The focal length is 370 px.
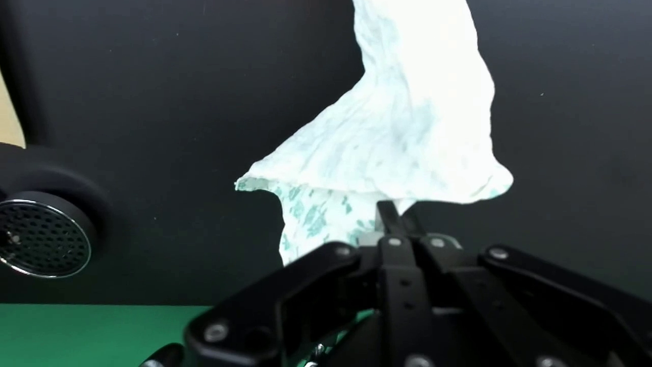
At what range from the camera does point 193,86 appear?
0.31 m

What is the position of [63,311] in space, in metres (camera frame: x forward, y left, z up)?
(0.419, 0.293, -0.143)

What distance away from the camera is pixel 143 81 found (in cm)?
30.2

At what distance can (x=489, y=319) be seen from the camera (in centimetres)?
8.5

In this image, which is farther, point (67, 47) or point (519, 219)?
point (519, 219)

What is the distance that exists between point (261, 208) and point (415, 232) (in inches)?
9.95

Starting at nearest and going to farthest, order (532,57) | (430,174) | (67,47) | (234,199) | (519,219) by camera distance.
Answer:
(430,174), (67,47), (532,57), (234,199), (519,219)

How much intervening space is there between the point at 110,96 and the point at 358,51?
8.06 inches

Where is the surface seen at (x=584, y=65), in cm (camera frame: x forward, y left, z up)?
(32.1, -22.2, 10.2)

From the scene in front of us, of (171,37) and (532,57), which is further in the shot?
(532,57)

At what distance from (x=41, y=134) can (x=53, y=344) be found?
227 millimetres

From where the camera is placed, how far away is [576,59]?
0.32 meters

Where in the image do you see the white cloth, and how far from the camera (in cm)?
[418,126], 16.6 cm

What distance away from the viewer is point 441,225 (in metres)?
0.40

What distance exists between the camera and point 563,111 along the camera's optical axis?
342mm

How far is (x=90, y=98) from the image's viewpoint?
30.7cm

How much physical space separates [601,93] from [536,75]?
68 mm

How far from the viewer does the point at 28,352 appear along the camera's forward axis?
0.39 meters
